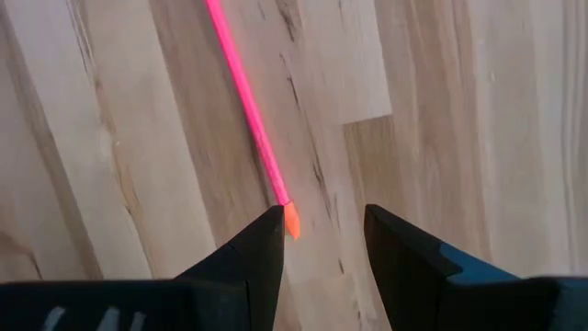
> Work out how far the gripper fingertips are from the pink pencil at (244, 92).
0.108 meters.
